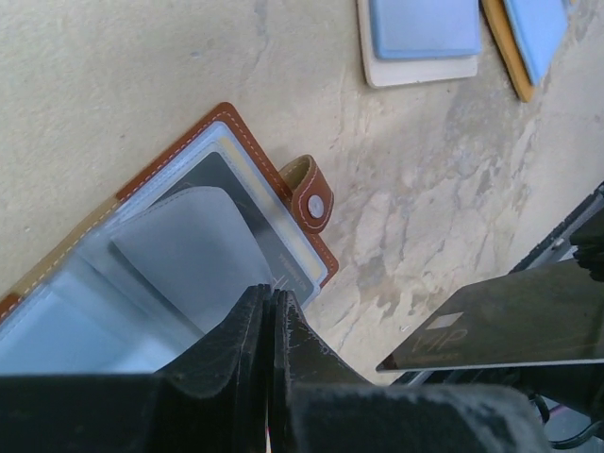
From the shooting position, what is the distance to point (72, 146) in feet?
0.438

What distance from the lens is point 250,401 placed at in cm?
7.9

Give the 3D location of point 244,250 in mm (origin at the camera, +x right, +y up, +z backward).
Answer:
(-24, -10, -169)

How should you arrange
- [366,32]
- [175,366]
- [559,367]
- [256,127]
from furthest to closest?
[559,367]
[366,32]
[256,127]
[175,366]

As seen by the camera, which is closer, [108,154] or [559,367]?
[108,154]

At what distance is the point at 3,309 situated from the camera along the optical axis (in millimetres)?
124

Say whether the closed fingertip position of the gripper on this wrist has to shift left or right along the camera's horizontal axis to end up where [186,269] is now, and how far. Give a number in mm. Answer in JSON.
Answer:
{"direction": "left", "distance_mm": 33}

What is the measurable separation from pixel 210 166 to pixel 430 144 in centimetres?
15.3

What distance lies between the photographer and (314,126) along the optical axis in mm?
195

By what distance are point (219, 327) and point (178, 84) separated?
0.319ft

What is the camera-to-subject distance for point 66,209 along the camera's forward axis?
0.445 ft

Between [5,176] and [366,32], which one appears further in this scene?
[366,32]

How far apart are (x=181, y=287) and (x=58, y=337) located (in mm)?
44

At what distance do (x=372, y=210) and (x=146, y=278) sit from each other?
5.18 inches

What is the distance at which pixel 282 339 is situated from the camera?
0.093 m

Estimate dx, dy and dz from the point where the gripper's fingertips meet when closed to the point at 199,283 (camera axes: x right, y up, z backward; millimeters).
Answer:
(-29, 3, -10)

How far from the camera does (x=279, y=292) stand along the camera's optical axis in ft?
0.436

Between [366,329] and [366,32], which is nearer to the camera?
[366,32]

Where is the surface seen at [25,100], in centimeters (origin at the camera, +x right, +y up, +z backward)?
(-8.6, 3.9, -12.3)

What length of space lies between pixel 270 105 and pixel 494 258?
9.67 inches

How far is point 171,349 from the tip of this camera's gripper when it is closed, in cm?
4.7

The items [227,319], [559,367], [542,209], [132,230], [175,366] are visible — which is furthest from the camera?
[542,209]

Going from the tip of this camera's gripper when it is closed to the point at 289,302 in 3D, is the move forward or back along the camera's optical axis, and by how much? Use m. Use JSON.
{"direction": "back", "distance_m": 0.026}

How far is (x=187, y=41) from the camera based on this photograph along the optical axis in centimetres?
15.1

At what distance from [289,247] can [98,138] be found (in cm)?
8.9

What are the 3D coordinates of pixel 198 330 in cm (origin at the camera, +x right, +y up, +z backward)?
(-4.2, -4.2, -16.2)

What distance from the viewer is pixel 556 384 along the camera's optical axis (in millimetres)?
320
